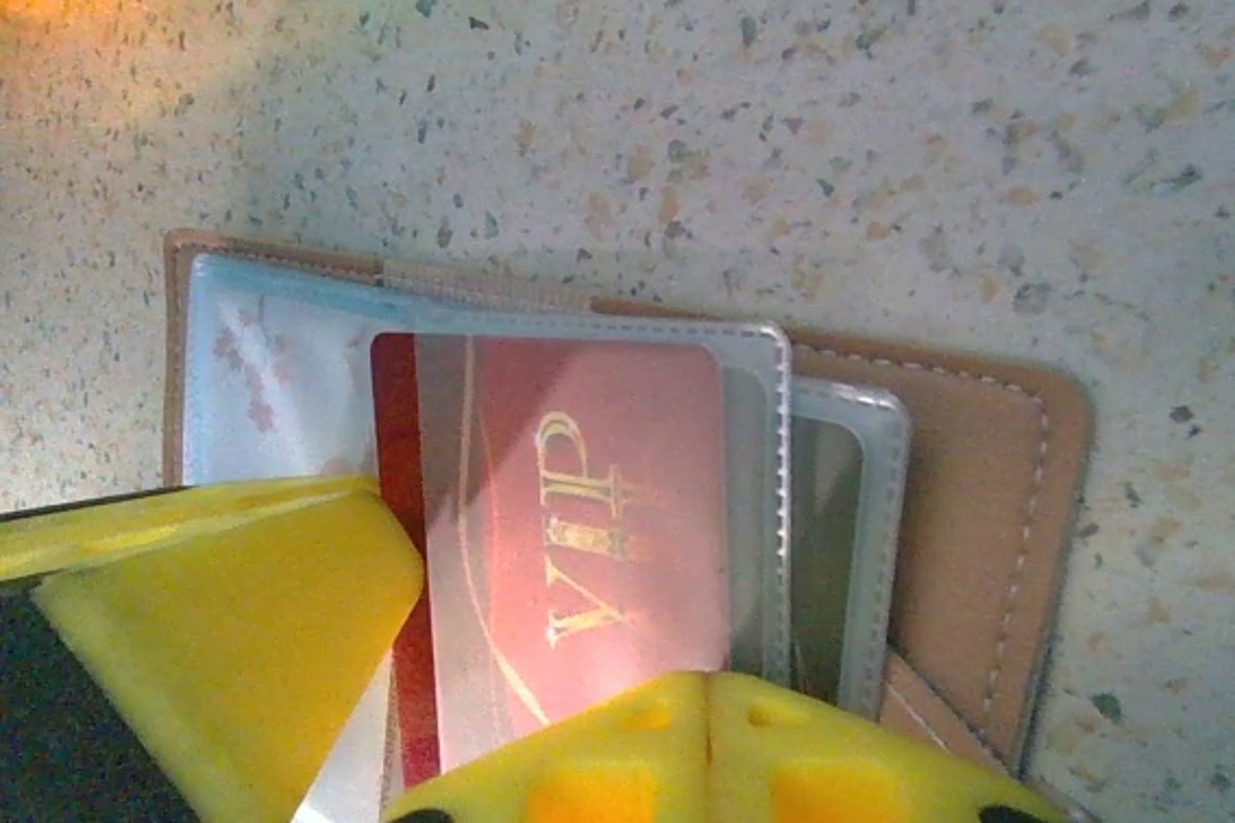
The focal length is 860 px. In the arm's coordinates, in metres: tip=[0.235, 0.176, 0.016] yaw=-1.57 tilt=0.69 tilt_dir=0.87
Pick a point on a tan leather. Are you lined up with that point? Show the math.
Tan leather: pixel (972, 521)
Spot straight below the gripper: (759, 687)
Error right in the image ≈ 0.026 m
Error up in the image ≈ 0.022 m
Image right, in the arm's axes = (cos(yaw), sin(yaw)) = (cos(-1.57), sin(-1.57)) = (0.001, -1.000)
Image up, in the arm's axes = (-sin(yaw), cos(yaw)) = (1.000, 0.001)
Move = error right * image right + error up * image up = 0.026 * (0.001, -1.000) + 0.022 * (1.000, 0.001) = (0.022, -0.026) m
New position = tip + move = (0.235, 0.176) + (0.022, -0.026) = (0.257, 0.150) m
Length of the move = sqrt(0.022^2 + (-0.026)^2) = 0.034 m
Lined up (within 0.02 m)? 0.034 >= 0.02, so no
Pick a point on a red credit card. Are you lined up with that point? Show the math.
Red credit card: pixel (576, 521)
Spot straight below the gripper: (759, 687)
Error right in the image ≈ -0.016 m
Error up in the image ≈ 0.021 m
Image right, in the arm's axes = (cos(yaw), sin(yaw)) = (cos(-1.57), sin(-1.57)) = (0.001, -1.000)
Image up, in the arm's axes = (-sin(yaw), cos(yaw)) = (1.000, 0.001)
Move = error right * image right + error up * image up = -0.016 * (0.001, -1.000) + 0.021 * (1.000, 0.001) = (0.021, 0.016) m
New position = tip + move = (0.235, 0.176) + (0.021, 0.016) = (0.256, 0.192) m
Length of the move = sqrt(0.021^2 + 0.016^2) = 0.026 m
Lined up (within 0.02 m)? 0.026 >= 0.02, so no
